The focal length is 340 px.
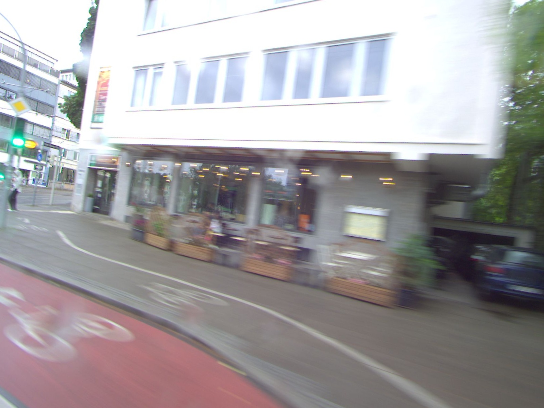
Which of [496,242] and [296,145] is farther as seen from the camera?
[496,242]

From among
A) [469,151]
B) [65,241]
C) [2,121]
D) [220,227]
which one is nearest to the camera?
[469,151]

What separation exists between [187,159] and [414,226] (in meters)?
8.83

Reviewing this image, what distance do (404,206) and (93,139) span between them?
48.1ft

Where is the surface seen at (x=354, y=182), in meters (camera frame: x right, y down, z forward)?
(2.56, -0.64, 10.53)

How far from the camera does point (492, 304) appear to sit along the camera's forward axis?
29.9 ft

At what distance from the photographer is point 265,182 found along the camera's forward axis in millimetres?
12027

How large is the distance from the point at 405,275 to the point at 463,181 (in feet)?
19.3

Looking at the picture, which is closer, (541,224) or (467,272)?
(467,272)

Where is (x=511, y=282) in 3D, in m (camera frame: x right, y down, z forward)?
(6.08, 1.92, 8.70)

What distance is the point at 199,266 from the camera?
835cm

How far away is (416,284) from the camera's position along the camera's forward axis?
6.67 metres

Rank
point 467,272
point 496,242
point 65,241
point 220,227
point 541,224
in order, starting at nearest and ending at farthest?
point 65,241, point 220,227, point 467,272, point 541,224, point 496,242

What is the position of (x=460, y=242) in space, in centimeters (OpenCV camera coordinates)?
(1119, 222, 2036)

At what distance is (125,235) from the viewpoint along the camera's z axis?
11913 millimetres

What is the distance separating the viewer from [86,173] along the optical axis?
16.5m

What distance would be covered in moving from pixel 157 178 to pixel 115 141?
24.4ft

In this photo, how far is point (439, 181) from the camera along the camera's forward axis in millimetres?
11051

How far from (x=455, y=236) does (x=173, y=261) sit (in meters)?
18.2

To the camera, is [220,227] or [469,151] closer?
[469,151]

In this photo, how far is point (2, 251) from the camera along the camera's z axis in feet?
21.6

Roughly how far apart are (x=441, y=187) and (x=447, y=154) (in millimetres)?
3946

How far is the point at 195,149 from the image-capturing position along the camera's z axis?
1207 cm
